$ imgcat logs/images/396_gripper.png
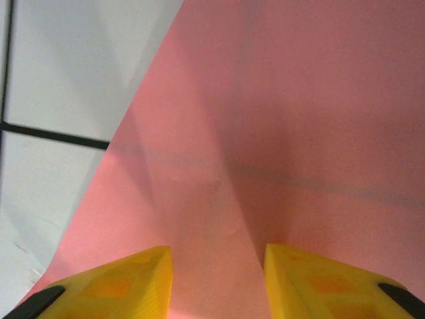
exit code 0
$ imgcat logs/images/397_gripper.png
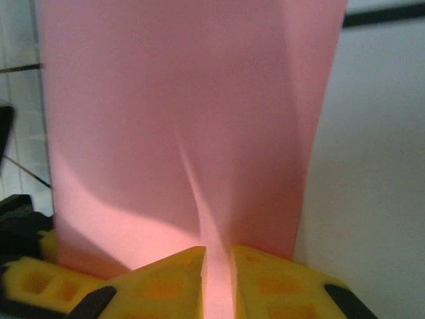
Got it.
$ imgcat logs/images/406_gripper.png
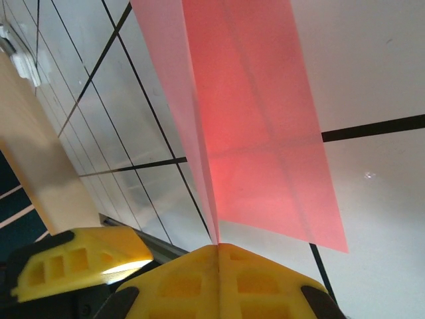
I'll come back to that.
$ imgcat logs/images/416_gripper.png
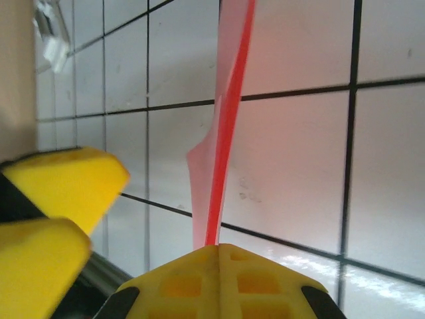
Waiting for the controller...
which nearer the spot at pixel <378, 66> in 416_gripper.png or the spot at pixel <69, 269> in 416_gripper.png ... The spot at pixel <69, 269> in 416_gripper.png.
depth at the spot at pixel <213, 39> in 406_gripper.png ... 12 centimetres.
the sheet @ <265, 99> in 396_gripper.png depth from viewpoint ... 9 centimetres.
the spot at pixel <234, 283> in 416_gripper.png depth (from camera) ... 6 centimetres.
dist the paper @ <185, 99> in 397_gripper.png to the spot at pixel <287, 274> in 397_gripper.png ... 7 centimetres.
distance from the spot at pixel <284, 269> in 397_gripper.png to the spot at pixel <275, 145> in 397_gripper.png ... 3 centimetres.
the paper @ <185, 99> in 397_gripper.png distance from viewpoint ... 9 centimetres.
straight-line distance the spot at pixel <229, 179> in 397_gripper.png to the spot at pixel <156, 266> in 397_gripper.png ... 4 centimetres.
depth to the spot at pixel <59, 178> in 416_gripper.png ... 13 centimetres.
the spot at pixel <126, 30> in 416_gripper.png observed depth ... 30 centimetres.
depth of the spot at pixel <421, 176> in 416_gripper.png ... 13 centimetres.
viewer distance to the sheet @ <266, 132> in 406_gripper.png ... 12 centimetres.
